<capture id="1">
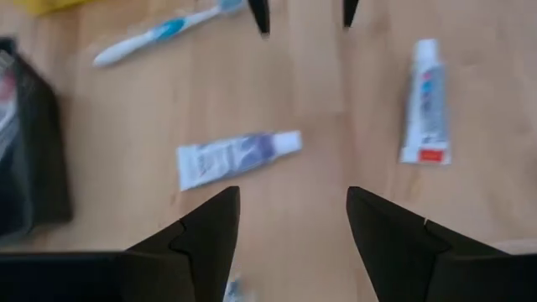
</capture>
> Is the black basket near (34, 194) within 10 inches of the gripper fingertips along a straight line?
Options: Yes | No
Yes
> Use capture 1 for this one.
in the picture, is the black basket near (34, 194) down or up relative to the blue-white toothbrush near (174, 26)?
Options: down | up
down
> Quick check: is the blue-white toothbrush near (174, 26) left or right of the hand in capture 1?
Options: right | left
left
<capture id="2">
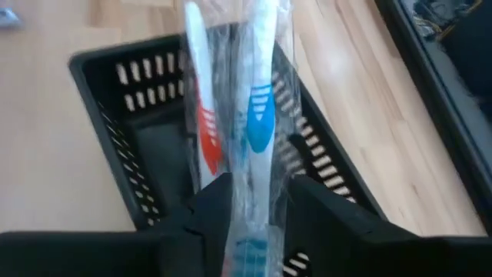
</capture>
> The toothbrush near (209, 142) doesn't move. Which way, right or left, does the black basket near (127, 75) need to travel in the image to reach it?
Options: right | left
right
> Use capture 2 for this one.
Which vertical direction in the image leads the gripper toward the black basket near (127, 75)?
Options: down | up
up
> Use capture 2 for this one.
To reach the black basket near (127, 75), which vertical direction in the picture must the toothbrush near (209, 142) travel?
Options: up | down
up
